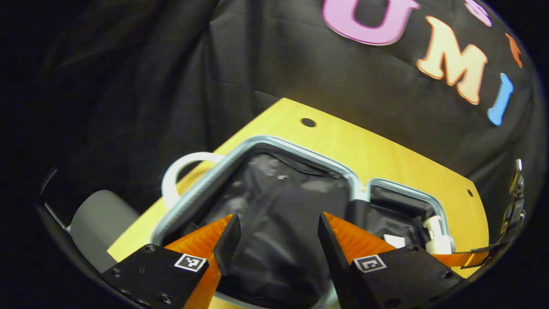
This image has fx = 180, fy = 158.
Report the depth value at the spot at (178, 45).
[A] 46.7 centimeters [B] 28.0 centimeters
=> A
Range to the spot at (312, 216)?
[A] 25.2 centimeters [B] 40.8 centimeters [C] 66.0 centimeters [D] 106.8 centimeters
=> A
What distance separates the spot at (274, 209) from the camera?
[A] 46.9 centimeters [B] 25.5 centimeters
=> B
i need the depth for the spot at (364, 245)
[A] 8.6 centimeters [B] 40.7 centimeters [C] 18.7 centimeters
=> A
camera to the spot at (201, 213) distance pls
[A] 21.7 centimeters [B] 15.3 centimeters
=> A
